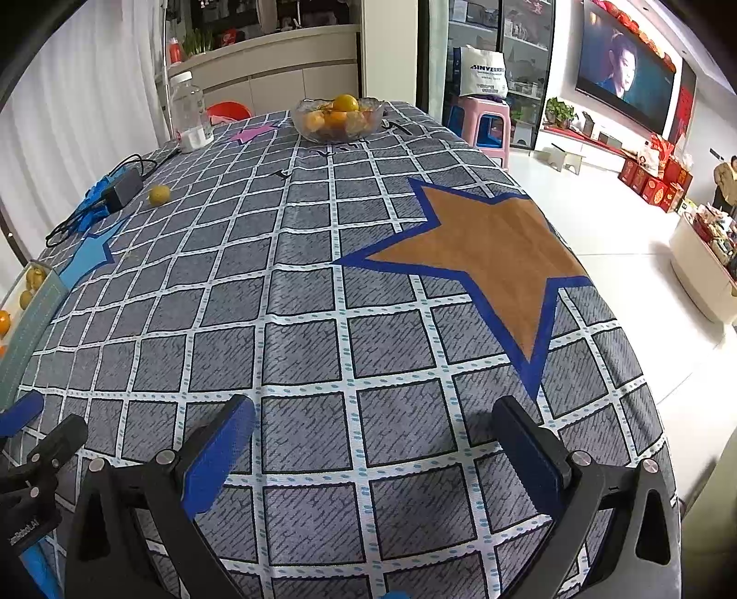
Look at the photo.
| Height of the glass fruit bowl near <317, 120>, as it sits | 0.04 meters |
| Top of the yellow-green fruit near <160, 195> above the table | 0.02 meters |
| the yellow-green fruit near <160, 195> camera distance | 0.24 meters |
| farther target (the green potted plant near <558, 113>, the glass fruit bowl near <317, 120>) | the green potted plant |
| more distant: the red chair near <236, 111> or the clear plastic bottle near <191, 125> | the red chair |
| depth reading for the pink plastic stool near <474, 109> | 1.19 meters |
